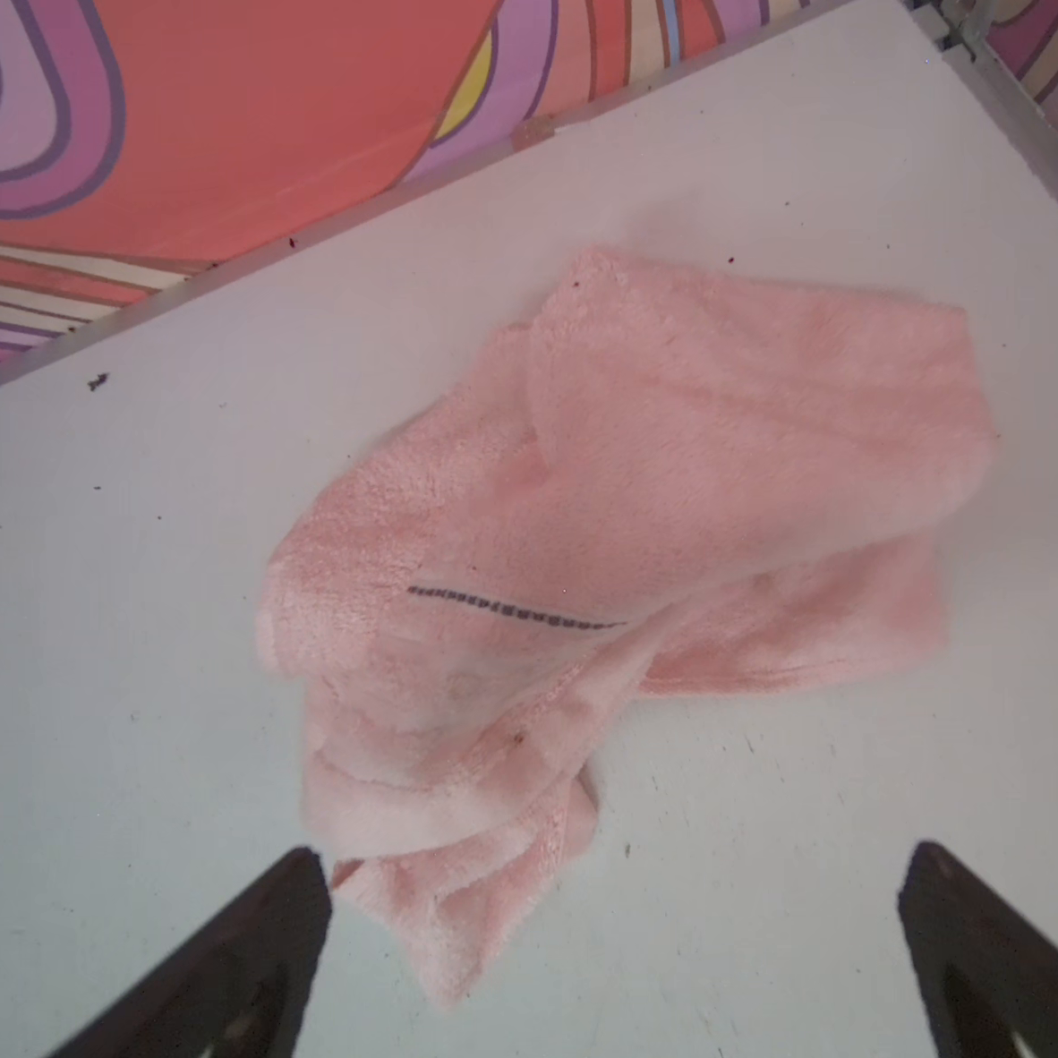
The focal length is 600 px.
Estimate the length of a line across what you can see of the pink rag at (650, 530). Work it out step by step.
Physical size ≈ 24.7 cm
Opposite edges: (304, 786), (953, 307)
Apparent size = √((953 - 304)² + (786 - 307)²) = 807 px
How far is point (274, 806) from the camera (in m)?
0.220
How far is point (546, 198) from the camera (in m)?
0.282
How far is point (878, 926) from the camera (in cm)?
18.4
